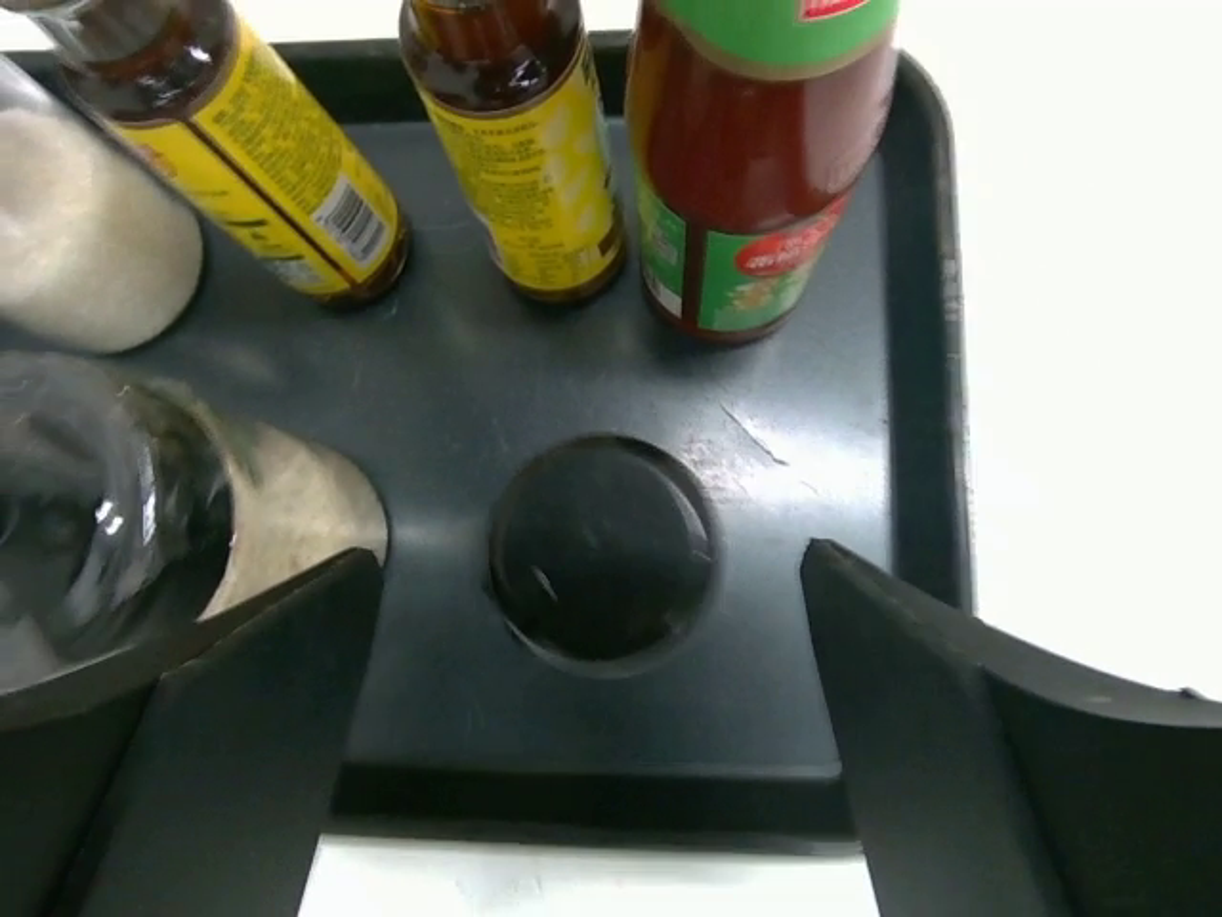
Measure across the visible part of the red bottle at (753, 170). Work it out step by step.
Real size ≈ 4.7 cm
Edge pixels: (634, 170), (862, 170)
Apparent size = 862 - 634 = 228 px
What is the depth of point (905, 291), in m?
0.230
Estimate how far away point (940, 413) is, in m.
0.214
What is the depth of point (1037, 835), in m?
0.066
